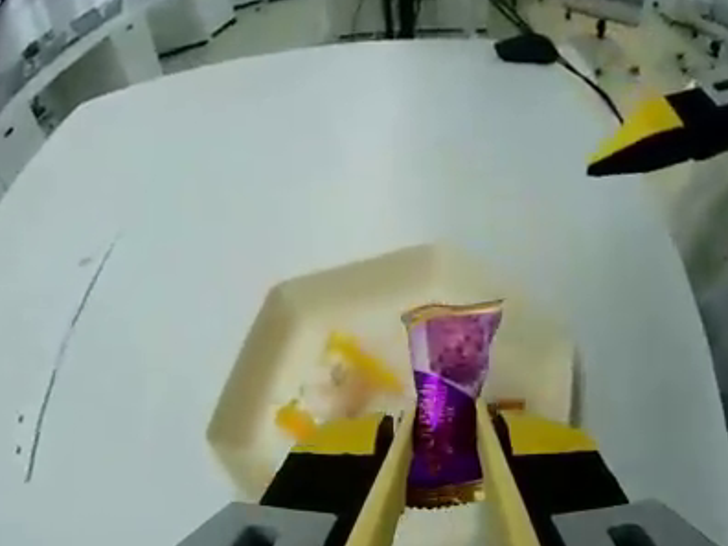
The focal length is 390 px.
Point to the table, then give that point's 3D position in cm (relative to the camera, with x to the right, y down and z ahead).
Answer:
(188, 219), at (-18.6, -5.2, 37.6)

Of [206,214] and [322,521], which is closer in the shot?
[322,521]

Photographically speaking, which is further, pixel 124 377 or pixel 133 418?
pixel 124 377

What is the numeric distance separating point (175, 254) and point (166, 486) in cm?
21.2

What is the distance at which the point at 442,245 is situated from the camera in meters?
0.255

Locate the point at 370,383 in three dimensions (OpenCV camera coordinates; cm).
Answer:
(0.2, 6.4, 22.2)

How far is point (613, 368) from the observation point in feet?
0.696

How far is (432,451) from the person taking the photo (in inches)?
4.72

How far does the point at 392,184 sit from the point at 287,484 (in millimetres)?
305

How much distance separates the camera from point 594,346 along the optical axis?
0.224m

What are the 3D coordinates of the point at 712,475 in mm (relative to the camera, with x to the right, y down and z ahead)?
(212, 139, 147)

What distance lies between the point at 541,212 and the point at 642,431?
7.70 inches

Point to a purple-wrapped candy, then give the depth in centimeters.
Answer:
(449,394), 13.0 centimeters

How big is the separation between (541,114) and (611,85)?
1.957 meters

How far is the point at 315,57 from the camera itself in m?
0.575

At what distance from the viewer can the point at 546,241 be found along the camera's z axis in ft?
0.925

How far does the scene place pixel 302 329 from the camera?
0.269 metres

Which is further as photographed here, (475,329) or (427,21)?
(427,21)

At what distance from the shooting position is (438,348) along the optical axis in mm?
141
